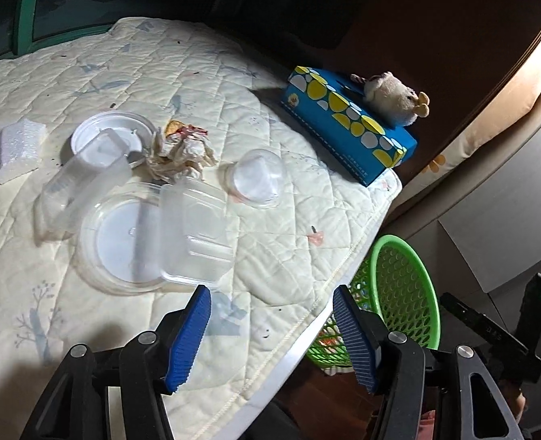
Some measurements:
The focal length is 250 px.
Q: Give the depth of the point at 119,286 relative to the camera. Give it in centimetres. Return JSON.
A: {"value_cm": 15.9}
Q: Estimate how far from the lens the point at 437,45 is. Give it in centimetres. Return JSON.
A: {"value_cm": 30.6}
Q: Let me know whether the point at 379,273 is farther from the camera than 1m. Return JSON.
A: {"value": false}
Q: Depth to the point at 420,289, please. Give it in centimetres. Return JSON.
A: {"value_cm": 48.5}
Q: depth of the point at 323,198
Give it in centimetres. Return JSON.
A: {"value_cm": 31.9}
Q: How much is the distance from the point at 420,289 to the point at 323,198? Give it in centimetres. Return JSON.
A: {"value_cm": 37.2}
